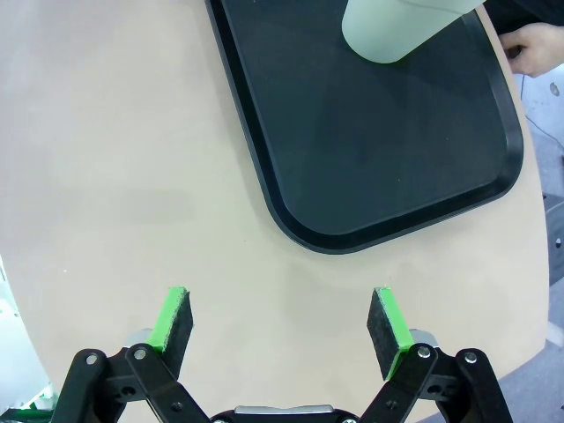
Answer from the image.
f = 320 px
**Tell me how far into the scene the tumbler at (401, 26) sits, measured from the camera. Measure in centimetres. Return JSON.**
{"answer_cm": 17.5}

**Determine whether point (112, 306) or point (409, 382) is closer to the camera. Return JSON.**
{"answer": "point (409, 382)"}

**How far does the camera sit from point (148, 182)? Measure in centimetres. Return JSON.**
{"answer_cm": 25.9}

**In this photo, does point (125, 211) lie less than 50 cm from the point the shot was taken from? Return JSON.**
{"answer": true}

